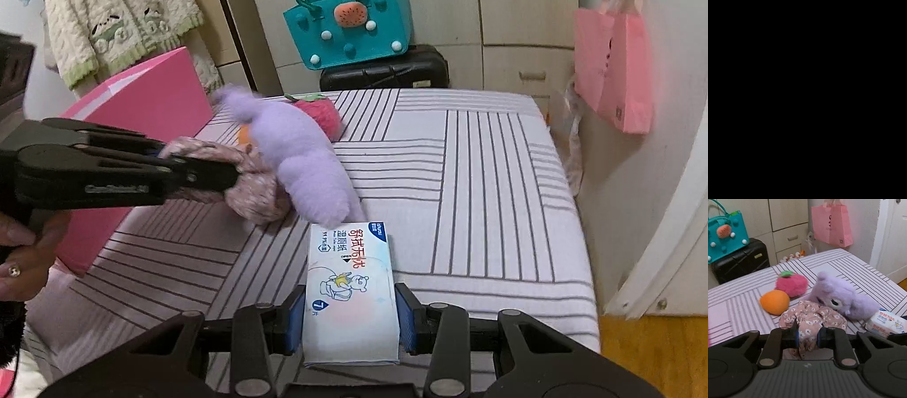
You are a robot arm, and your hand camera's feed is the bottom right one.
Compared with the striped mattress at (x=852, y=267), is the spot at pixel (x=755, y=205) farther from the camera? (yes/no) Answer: Yes.
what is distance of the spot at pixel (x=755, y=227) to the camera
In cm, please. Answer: 84 cm.
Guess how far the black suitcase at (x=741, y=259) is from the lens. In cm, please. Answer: 70 cm.
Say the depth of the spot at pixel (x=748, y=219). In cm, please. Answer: 77 cm.
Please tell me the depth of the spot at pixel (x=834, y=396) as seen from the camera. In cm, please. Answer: 4 cm.
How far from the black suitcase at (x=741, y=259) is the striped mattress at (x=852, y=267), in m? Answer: 0.62 m.
